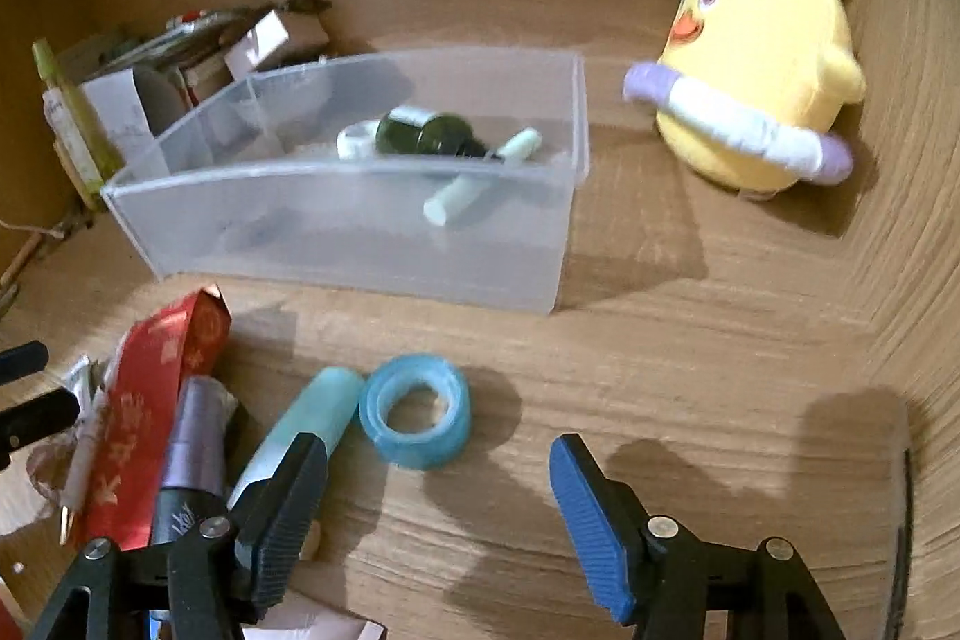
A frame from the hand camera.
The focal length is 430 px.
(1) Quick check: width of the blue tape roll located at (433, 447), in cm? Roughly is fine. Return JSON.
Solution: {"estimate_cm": 4}
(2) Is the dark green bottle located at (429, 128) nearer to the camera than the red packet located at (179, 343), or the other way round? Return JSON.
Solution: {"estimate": "red packet"}
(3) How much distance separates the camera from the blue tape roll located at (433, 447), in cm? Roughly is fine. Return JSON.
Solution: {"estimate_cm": 14}
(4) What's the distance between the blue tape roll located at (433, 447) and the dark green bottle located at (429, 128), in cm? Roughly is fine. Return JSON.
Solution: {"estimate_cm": 17}
